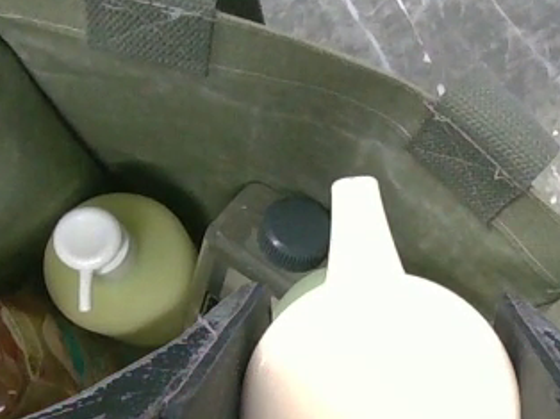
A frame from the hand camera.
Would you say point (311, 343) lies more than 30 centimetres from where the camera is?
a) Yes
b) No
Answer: b
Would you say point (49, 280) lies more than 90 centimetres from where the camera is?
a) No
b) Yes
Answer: a
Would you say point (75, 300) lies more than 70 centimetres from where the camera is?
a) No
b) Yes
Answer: a
